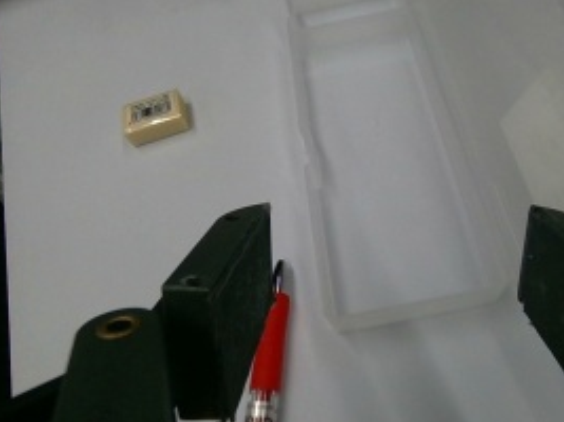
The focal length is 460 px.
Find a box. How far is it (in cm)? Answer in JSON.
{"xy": [472, 119], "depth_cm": 22.8}
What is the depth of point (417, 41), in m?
0.27
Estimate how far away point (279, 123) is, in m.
0.25
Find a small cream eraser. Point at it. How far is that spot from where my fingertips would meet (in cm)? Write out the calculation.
Where the fingertips would meet: pixel (388, 229), depth ≈ 11.2 cm
Small cream eraser: pixel (155, 114), depth ≈ 24.9 cm
Forward = object depth - fingertip depth = 24.9 - 11.2 = 13.7 cm
Right of the fingertips ≈ -11.6 cm
Down from the fingertips ≈ -5.4 cm
Total distance = √(forward² + right² + down²) = √(13.7² + (-11.6)² + (-5.4)²) = 18.7 cm
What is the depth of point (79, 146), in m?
0.26
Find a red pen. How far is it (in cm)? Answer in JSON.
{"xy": [260, 418], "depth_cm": 16.6}
